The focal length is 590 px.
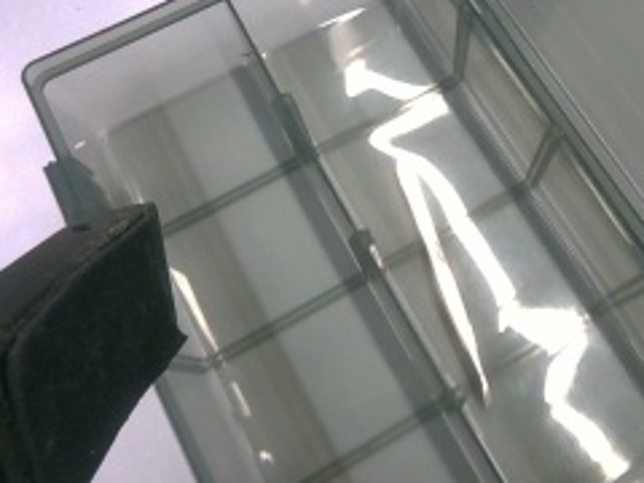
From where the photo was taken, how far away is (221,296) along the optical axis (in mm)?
203

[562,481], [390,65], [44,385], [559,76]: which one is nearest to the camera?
[44,385]

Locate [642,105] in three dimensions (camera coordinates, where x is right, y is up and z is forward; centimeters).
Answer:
(11.5, 4.9, 19.3)

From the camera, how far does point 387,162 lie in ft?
0.676

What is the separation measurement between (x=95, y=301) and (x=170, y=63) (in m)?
0.166

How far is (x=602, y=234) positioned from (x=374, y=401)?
9.1cm

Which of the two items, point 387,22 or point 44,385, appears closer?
point 44,385

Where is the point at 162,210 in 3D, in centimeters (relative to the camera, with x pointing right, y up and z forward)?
(-5.4, 1.1, 21.5)

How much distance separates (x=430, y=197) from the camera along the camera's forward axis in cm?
20.0

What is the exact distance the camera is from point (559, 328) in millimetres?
181

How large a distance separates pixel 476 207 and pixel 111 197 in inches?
5.05

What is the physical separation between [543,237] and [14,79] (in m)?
0.205

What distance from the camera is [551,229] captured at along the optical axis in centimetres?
18.9

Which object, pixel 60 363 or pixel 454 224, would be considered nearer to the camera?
pixel 60 363

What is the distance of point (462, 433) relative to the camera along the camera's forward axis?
0.177 meters

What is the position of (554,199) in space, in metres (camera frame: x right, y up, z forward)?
(0.080, 0.014, 0.190)

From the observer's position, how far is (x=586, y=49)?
198 mm

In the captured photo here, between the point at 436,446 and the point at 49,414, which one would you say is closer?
the point at 49,414

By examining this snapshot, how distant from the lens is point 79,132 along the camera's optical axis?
9.03 inches

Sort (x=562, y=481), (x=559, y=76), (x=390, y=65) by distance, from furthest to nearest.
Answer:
(x=390, y=65) > (x=559, y=76) > (x=562, y=481)

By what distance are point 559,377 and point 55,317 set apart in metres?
0.155

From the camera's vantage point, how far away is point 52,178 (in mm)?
186

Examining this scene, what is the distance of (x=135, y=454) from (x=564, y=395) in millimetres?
137
